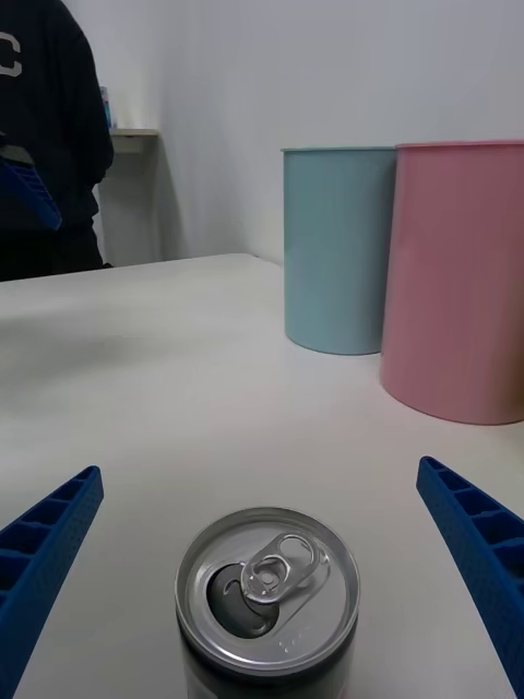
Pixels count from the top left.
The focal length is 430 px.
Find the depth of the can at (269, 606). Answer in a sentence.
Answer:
In camera coordinates, the can at (269, 606) has a depth of 0.116 m.
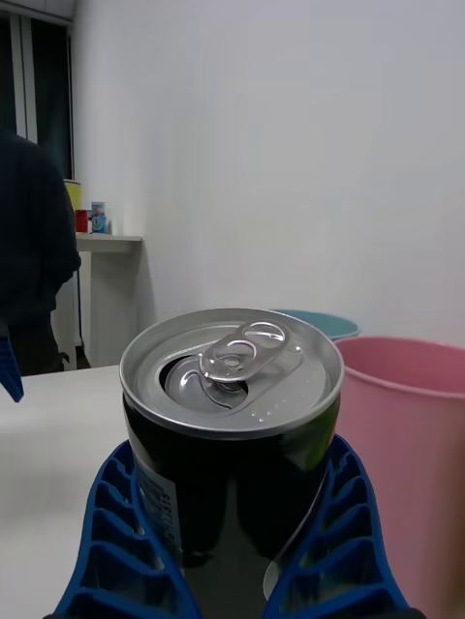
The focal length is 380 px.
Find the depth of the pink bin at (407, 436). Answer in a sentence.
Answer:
In camera coordinates, the pink bin at (407, 436) has a depth of 0.286 m.
